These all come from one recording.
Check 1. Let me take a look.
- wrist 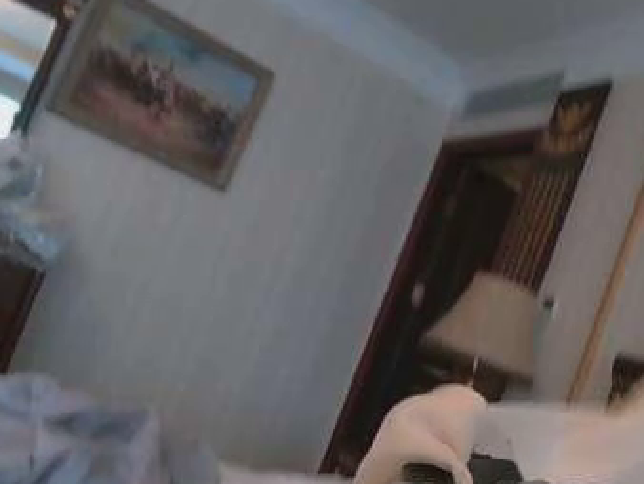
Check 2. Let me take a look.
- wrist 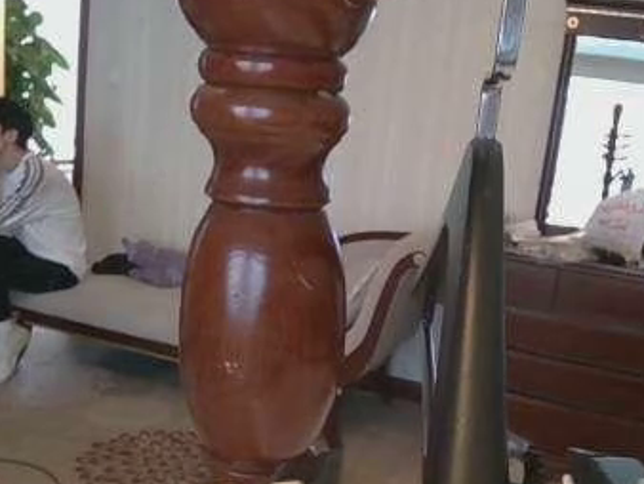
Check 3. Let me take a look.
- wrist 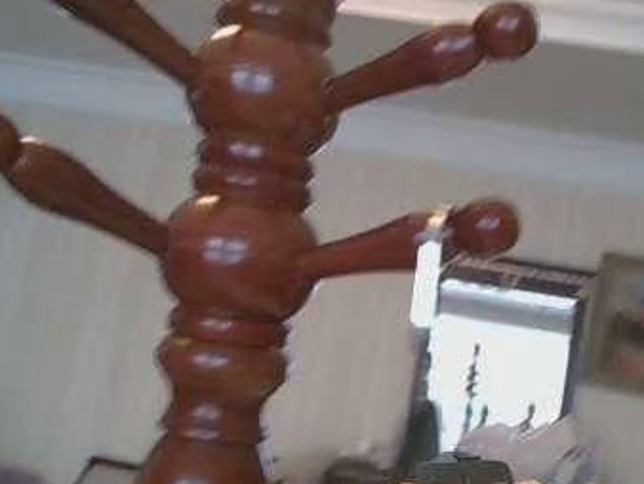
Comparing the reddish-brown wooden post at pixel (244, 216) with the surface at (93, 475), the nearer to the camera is the reddish-brown wooden post at pixel (244, 216).
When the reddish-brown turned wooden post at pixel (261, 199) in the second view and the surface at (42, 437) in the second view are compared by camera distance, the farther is the surface at (42, 437) in the second view.
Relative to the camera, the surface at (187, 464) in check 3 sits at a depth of 0.4 metres.
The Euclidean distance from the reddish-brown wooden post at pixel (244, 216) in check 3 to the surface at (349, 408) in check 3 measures 3.1 metres.
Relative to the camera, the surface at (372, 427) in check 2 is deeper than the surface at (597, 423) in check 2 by 0.4 metres.
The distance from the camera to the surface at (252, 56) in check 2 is 0.3 metres.
